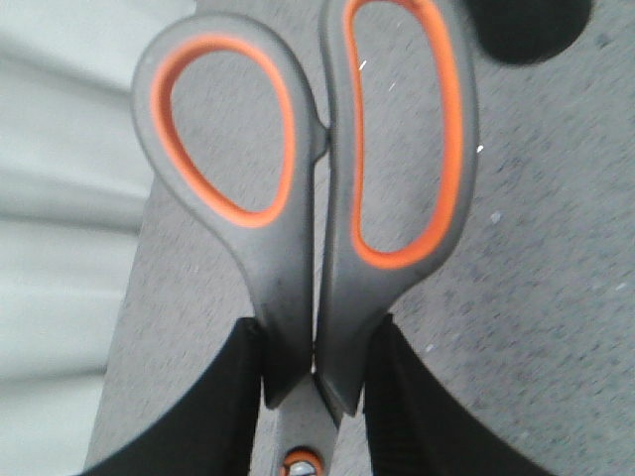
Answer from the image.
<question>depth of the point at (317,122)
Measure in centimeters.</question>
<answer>10.8 cm.</answer>
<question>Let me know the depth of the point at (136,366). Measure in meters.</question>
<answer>0.524 m.</answer>
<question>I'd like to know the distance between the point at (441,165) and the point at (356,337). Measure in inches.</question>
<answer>11.8 in.</answer>
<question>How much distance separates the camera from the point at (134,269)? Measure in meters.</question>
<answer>0.555 m.</answer>
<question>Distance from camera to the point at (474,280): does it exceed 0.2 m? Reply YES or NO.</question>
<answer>YES.</answer>
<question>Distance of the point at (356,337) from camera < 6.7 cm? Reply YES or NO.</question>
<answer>NO.</answer>
